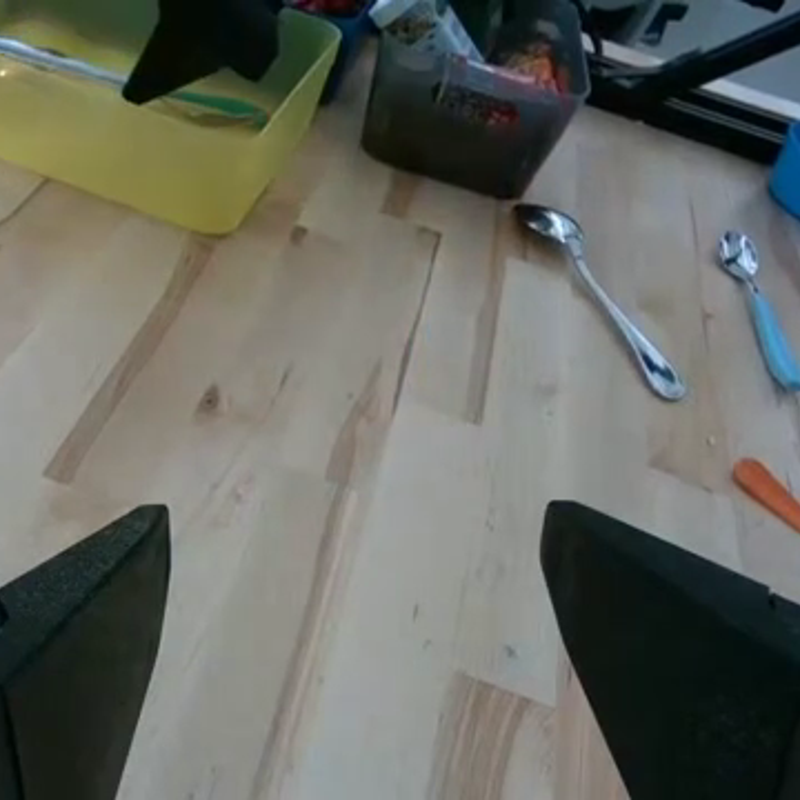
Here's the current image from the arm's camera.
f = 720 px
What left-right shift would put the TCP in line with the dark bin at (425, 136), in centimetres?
About 7.6 centimetres to the right, I think.

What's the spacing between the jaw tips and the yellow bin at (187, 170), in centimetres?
Close to 31.6 centimetres.

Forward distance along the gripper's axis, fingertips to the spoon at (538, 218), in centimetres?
39.7 centimetres more.

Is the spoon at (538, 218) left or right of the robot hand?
Right, I think.

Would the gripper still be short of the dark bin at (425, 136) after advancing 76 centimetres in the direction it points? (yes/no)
no

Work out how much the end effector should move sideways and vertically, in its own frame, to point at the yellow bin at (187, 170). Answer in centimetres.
It's 6.8 centimetres to the left and 4.3 centimetres up.

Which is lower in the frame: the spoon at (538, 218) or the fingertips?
In the frame, the fingertips appear lower than the spoon at (538, 218).

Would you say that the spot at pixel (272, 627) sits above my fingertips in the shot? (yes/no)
No.

